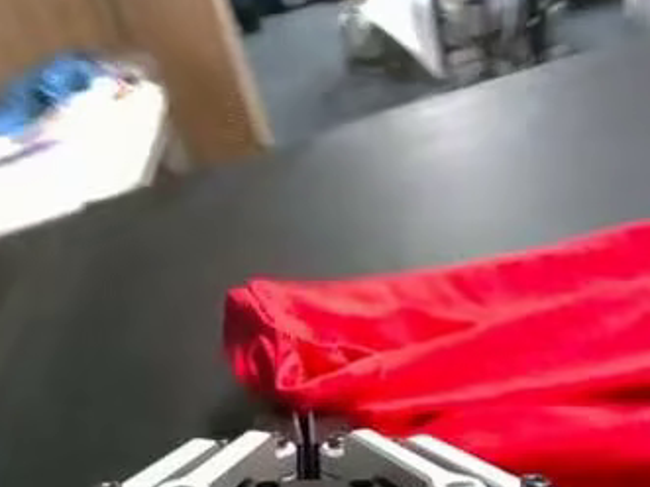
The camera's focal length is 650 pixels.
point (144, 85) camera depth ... 0.95 m
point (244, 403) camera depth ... 0.28 m
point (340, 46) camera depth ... 4.25 m
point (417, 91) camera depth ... 3.08 m
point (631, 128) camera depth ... 0.42 m
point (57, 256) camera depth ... 0.48 m
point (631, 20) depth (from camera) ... 2.88 m
